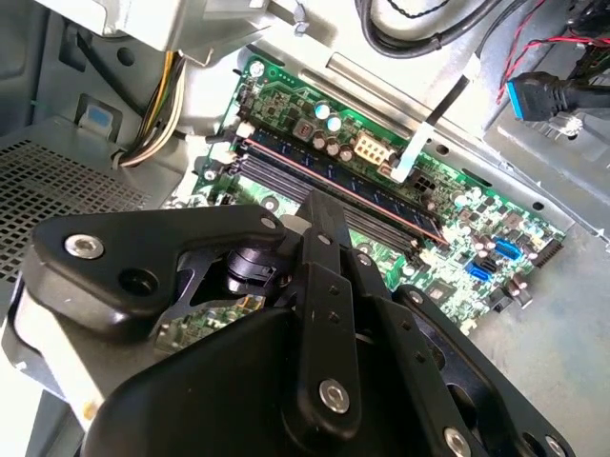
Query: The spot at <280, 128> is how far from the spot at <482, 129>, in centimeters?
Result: about 13.0 cm
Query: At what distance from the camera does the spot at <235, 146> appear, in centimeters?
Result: about 22.2 cm
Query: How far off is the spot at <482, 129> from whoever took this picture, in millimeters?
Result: about 242 mm
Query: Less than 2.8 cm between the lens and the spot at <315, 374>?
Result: no
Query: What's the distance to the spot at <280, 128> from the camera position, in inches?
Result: about 9.0 in
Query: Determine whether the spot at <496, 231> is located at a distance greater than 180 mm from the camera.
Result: yes
